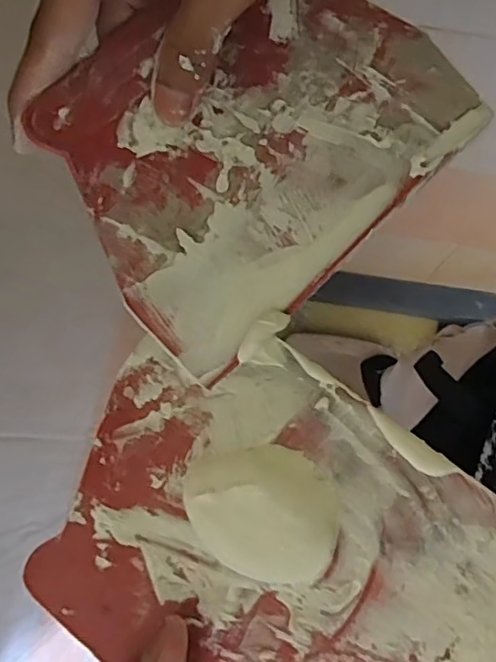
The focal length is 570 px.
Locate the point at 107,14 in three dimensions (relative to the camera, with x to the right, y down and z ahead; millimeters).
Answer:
(-57, -128, 224)

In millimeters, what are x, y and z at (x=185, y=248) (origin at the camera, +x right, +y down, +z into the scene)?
(-25, -34, 234)

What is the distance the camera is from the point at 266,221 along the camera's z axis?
0.772ft

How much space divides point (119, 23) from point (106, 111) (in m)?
0.037

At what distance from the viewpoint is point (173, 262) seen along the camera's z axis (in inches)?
9.20

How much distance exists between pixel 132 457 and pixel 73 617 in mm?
60

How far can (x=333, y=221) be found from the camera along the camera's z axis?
0.779 feet

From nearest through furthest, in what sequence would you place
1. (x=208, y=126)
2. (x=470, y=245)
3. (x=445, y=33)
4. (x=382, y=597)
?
(x=382, y=597), (x=208, y=126), (x=445, y=33), (x=470, y=245)

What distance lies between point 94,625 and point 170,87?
8.03 inches

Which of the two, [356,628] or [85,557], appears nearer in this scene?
[356,628]

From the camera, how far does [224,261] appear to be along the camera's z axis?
0.770 feet

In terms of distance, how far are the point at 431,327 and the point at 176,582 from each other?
1.377m

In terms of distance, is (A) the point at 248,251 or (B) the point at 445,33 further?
(B) the point at 445,33

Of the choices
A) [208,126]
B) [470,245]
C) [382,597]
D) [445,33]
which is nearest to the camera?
[382,597]

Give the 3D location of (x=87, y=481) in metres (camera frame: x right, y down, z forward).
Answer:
(-0.062, 0.058, 0.238)

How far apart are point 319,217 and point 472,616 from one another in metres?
0.156

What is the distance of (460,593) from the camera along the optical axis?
20.5 centimetres

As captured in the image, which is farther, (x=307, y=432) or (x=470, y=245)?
(x=470, y=245)

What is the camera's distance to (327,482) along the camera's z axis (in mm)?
219

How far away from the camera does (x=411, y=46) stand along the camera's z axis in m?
0.237

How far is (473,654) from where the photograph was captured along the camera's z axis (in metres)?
0.202

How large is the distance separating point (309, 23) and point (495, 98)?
1.386 feet

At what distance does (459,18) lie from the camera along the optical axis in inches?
18.72
